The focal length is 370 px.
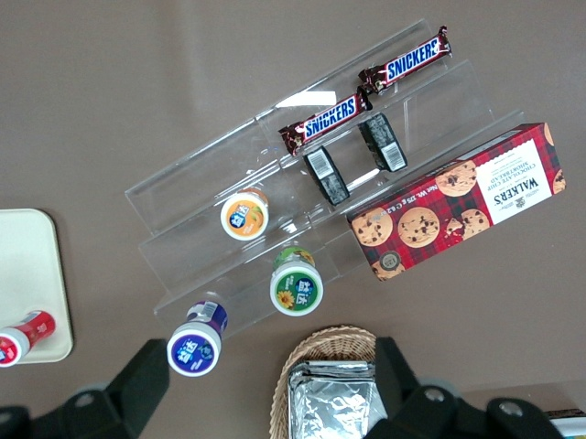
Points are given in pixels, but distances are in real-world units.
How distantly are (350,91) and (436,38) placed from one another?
129 mm

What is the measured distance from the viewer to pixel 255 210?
39.8 cm

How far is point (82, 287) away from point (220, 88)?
0.39 meters

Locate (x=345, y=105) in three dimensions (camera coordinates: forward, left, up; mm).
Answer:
(462, -60, 142)

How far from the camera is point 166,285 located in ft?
1.92

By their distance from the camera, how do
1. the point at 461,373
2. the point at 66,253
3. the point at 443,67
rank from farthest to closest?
the point at 461,373, the point at 66,253, the point at 443,67

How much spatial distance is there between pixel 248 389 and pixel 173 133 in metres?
0.44

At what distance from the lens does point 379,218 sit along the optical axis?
1.356 feet

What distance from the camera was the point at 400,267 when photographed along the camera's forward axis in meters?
0.42

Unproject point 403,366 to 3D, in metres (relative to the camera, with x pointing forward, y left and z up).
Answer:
(0.116, -0.033, -0.048)

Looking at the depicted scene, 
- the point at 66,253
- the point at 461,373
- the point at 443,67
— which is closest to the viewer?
the point at 443,67

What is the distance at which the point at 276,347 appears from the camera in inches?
24.15

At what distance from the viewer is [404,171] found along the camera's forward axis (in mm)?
532

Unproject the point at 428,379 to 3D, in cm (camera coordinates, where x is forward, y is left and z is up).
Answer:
(65.9, -23.3, -29.3)

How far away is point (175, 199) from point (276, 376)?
341mm

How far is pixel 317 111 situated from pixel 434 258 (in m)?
0.30

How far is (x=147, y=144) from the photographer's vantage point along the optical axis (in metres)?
0.55

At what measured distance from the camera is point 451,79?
0.54m

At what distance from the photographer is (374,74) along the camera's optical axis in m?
0.48

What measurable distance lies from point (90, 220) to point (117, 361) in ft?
0.81

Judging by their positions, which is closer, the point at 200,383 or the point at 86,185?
the point at 86,185

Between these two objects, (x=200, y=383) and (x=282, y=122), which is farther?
(x=200, y=383)

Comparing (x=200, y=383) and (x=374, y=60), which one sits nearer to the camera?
(x=374, y=60)
